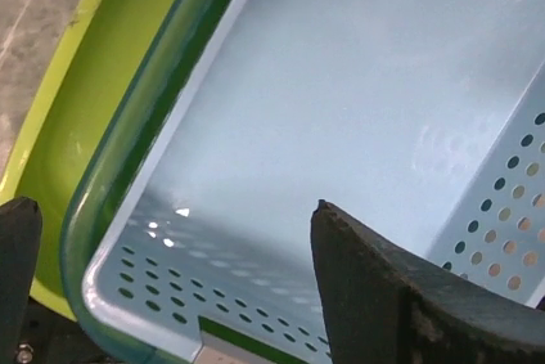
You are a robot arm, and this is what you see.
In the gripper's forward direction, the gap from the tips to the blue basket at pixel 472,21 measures 19 cm.
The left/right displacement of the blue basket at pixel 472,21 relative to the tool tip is 17 cm right.
